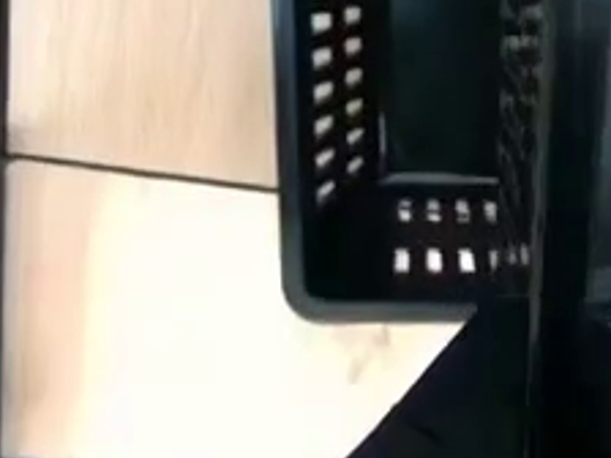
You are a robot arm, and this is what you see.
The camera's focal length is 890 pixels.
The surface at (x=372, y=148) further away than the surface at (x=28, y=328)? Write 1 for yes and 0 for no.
0
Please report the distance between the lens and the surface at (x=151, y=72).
I'd estimate 10.7 inches.
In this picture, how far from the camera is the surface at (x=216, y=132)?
10.9 inches, roughly.
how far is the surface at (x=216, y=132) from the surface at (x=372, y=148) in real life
About 2.0 inches.
